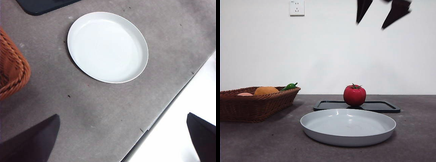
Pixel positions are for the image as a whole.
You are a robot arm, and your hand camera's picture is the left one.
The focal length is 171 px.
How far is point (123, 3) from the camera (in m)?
0.48
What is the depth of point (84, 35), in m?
0.39
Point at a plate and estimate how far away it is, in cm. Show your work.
Pixel: (108, 46)
Edges: (71, 26), (144, 69)
Apparent span = sqrt((144 - 71)^2 + (69 - 26)^2) = 85 px
Actual span ≈ 18.7 cm
Distance = focal length * actual span / apparent span = 171 * 18.7 / 85 = 37.6 cm
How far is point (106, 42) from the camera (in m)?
0.40
